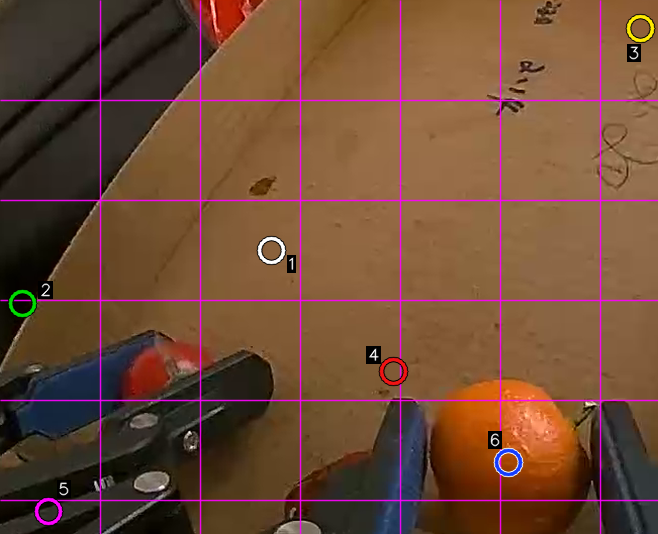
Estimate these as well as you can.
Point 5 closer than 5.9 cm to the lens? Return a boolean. false
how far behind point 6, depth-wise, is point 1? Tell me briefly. I'd say 11.3 cm.
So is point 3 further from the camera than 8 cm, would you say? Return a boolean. true
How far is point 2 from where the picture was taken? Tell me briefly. I'd estimate 129.0 cm.
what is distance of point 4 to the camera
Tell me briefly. Approximately 16.6 cm.
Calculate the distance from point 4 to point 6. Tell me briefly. About 6.7 cm, straight-line.
